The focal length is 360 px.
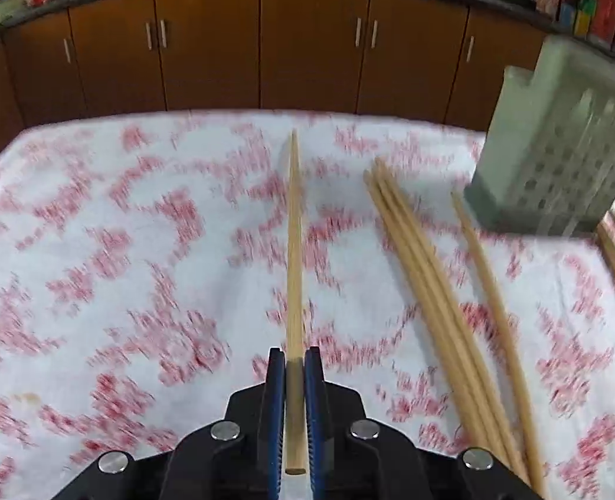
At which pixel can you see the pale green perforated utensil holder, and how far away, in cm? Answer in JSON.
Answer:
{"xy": [562, 156], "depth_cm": 18.3}

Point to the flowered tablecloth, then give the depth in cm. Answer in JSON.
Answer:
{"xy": [61, 298], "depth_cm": 16.4}

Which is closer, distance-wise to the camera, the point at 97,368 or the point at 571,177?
the point at 97,368

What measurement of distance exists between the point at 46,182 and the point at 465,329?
316mm

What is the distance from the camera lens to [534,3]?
1.290 meters

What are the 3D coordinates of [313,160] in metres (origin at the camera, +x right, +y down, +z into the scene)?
(0.005, -0.066, 0.266)

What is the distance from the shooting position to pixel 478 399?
141 millimetres

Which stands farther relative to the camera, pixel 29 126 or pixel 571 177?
pixel 29 126

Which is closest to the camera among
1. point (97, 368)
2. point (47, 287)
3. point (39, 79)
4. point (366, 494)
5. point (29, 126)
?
point (366, 494)

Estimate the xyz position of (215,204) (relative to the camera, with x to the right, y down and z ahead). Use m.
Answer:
(-0.058, -0.029, 0.226)

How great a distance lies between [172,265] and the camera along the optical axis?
18.8 cm

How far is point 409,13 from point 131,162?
3.866 feet

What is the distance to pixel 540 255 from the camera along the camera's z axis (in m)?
0.218

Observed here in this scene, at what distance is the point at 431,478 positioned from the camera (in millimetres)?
68

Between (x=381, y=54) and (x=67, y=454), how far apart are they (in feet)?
4.408

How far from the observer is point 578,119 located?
160mm

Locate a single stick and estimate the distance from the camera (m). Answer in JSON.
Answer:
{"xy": [497, 322], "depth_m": 0.174}

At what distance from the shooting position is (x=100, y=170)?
0.818 ft

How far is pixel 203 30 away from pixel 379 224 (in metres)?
1.186

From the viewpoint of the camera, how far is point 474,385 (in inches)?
5.74
